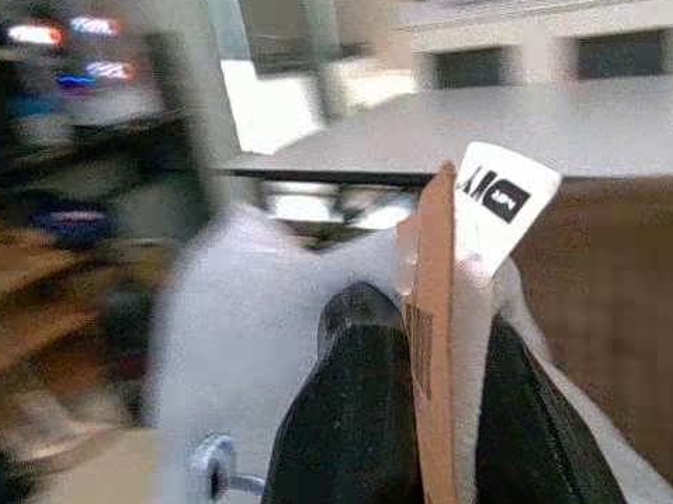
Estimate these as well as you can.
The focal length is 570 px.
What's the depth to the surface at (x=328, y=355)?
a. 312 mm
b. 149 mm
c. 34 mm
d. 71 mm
d.
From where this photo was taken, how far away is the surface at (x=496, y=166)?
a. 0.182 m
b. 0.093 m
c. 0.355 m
b.
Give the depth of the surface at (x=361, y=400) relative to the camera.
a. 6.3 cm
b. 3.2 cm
a.
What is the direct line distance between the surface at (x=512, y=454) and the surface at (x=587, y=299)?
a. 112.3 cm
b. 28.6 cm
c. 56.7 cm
c.
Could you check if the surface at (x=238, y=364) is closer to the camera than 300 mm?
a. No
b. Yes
b.
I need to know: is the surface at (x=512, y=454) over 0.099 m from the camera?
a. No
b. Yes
a.
